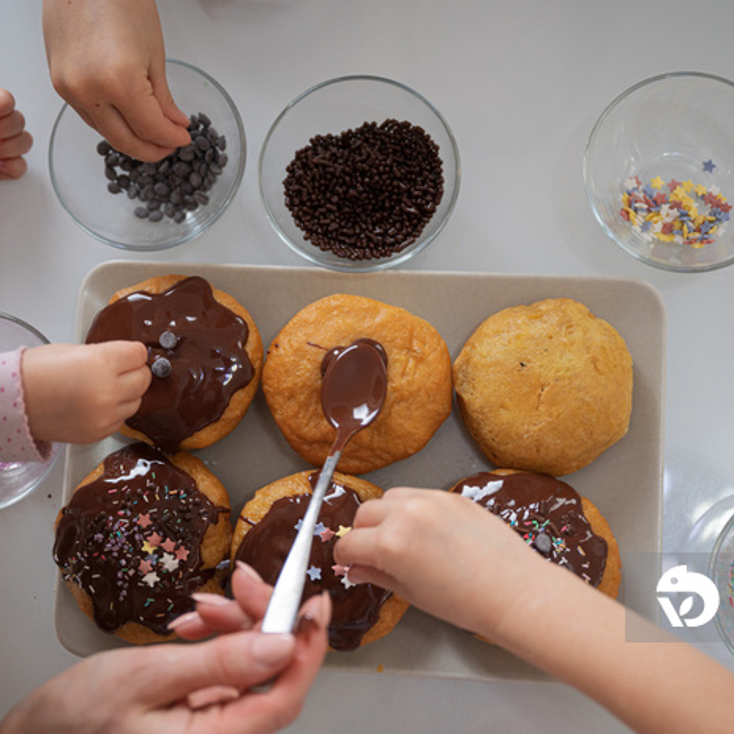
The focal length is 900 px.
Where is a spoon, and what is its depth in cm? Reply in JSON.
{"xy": [346, 419], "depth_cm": 42.5}
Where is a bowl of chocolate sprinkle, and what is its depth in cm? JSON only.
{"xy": [359, 174], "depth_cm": 44.0}
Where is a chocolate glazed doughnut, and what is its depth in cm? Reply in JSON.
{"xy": [144, 540], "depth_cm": 41.8}
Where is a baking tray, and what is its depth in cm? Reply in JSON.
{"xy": [442, 455], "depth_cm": 45.7}
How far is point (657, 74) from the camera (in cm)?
47.4
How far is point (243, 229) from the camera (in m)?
0.477
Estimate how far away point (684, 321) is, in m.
0.470
